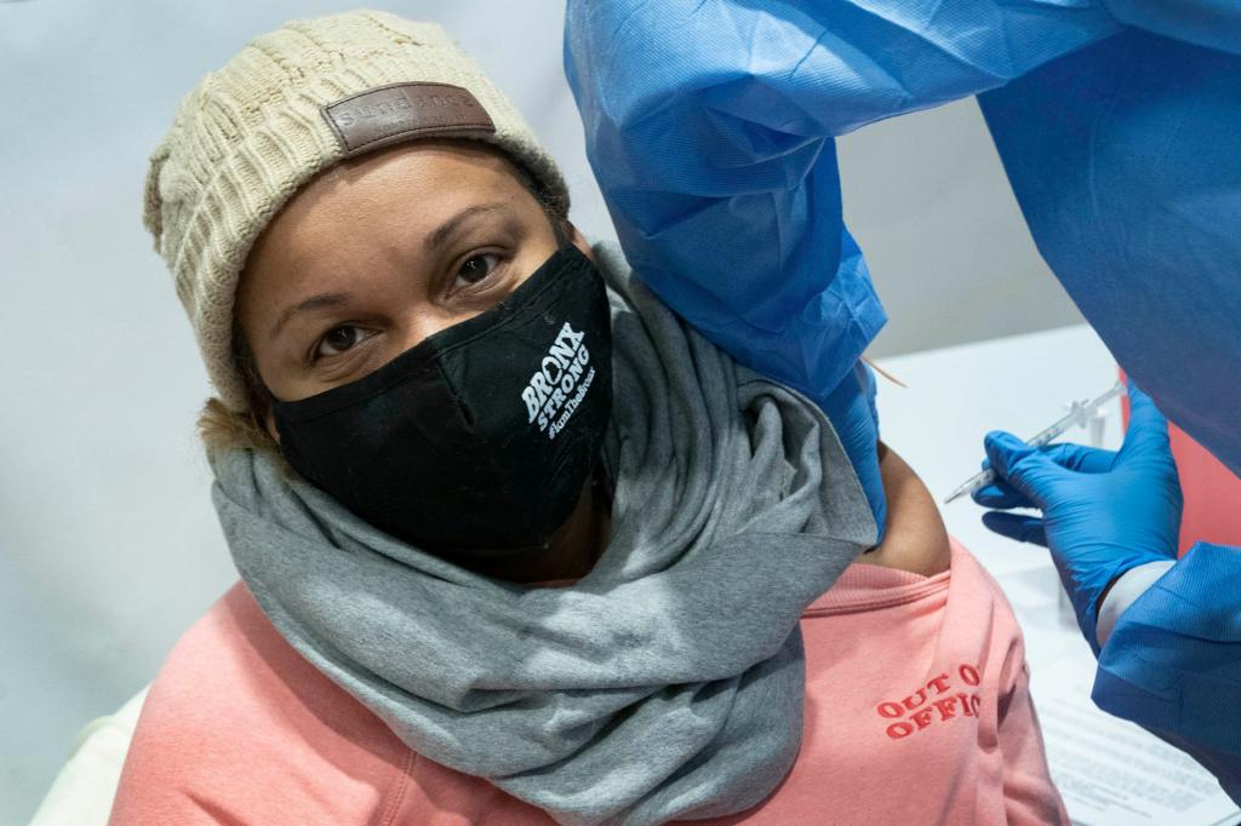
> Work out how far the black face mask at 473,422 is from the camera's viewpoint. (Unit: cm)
78.1 centimeters
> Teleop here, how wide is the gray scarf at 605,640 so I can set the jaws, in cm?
25.0 centimeters
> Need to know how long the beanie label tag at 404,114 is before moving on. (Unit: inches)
2.6 inches
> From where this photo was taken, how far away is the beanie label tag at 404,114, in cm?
79.4 centimeters
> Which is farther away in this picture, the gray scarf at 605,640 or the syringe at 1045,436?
the syringe
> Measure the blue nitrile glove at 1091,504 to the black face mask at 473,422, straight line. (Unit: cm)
36.2 centimeters
